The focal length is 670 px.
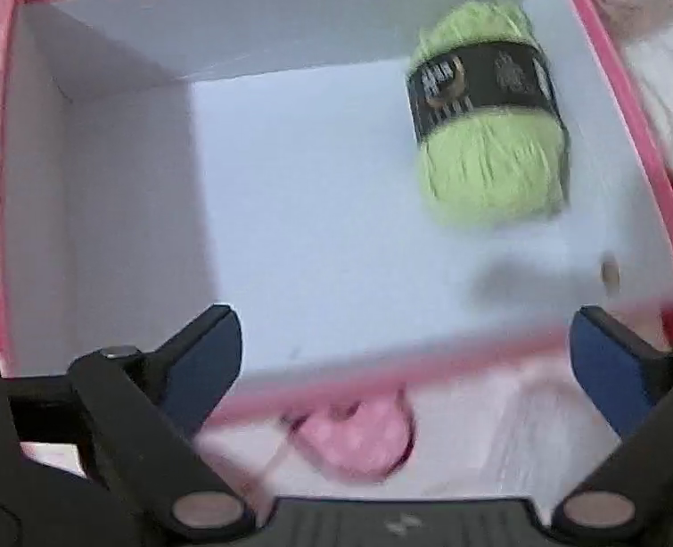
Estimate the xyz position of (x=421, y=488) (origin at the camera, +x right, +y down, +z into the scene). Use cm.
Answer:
(4.3, 11.6, 34.6)

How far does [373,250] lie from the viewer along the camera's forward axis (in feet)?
1.251

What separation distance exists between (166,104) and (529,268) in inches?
9.53

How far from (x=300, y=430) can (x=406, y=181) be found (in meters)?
0.158

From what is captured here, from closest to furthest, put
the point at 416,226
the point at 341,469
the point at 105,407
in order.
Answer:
the point at 105,407 → the point at 341,469 → the point at 416,226

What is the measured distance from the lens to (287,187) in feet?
1.279

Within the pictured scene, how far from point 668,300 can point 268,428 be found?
21.2 cm

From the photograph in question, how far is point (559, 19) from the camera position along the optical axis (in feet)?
1.145

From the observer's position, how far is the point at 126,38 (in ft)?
1.145

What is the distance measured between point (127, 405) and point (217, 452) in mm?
272

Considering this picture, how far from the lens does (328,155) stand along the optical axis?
0.398 m

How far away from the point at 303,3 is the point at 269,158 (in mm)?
94

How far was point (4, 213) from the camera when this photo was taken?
0.274 metres

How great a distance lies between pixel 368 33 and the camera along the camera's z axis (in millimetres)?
385

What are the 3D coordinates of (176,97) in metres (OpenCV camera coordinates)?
(-0.102, -0.107, 0.402)

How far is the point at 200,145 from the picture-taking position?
0.394m

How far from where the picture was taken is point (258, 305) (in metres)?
0.366

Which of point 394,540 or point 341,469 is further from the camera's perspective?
point 341,469

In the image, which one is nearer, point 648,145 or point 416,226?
point 648,145

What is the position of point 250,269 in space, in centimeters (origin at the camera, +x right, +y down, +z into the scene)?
(-4.8, -0.2, 37.2)

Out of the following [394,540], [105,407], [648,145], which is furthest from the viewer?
[648,145]

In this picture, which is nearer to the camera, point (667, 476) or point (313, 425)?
point (667, 476)

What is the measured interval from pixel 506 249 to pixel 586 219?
0.050 meters
